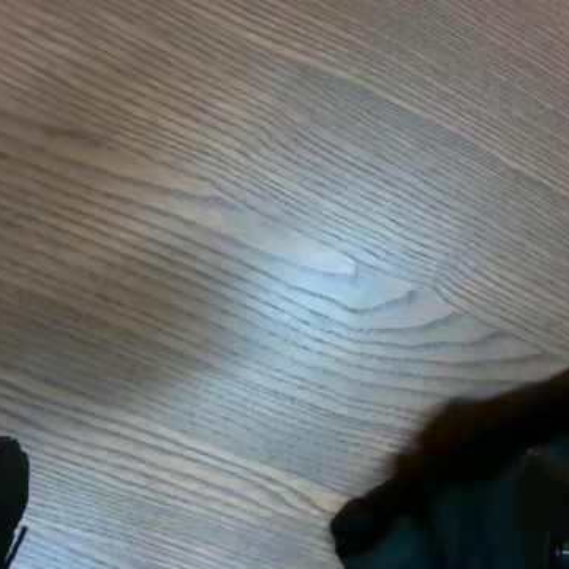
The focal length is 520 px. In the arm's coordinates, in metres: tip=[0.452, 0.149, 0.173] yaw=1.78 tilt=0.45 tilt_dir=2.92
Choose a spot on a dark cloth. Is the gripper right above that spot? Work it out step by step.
Dark cloth: pixel (427, 522)
Spot straight below the gripper: (204, 332)
Error right in the picture ≈ 0.122 m
Error up in the picture ≈ -0.108 m
Picture right, in the arm's axes = (cos(yaw), sin(yaw)) = (cos(1.78), sin(1.78)) = (-0.208, 0.978)
Picture up, in the arm's axes = (-sin(yaw), cos(yaw)) = (-0.978, -0.208)
Move = error right × picture right + error up × picture up = 0.122 × (-0.208, 0.978) + (-0.108) × (-0.978, -0.208) = (0.080, 0.142) m
Target = tip + move = (0.452, 0.149) + (0.080, 0.142) = (0.532, 0.291) m
Length of the move = √(0.080² + 0.142²) = 0.163 m
Lined up (within 0.02 m)? 0.163 ≥ 0.02, so no
